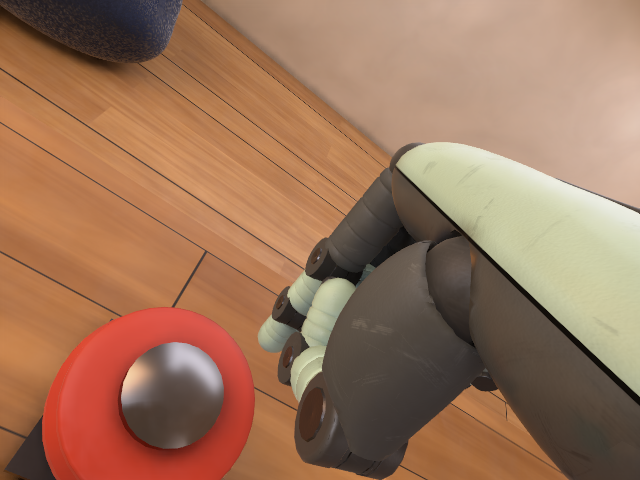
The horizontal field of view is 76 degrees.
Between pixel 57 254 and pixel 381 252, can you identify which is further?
pixel 57 254

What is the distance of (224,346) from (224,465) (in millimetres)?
72

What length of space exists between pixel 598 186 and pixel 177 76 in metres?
2.09

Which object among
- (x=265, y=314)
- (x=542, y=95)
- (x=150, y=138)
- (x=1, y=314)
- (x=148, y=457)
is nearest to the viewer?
(x=148, y=457)

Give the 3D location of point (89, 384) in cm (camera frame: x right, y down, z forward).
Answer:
(-12.7, 7.9, 22.5)

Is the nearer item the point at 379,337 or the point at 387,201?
the point at 379,337

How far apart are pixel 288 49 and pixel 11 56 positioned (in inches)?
45.57

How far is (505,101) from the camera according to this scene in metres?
1.93

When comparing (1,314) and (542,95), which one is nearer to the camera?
(1,314)

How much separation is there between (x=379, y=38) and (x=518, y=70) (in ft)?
2.09

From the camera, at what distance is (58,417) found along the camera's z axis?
0.21 m

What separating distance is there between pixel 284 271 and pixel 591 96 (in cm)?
158.1

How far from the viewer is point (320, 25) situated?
188.5cm

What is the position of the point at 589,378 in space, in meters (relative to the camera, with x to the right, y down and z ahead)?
(0.032, 0.017, 0.049)

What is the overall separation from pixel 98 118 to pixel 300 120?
90.4cm

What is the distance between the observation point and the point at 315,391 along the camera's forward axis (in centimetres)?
10.0

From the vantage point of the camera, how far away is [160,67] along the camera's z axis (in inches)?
61.54

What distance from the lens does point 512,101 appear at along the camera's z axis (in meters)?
1.92

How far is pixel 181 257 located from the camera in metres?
0.39

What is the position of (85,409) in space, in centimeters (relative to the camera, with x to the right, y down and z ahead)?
(-12.5, 9.1, 21.8)

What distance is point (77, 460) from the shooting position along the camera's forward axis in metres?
0.21

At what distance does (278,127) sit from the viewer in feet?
5.94

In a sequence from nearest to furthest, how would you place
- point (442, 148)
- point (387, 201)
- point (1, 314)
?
point (442, 148) → point (387, 201) → point (1, 314)
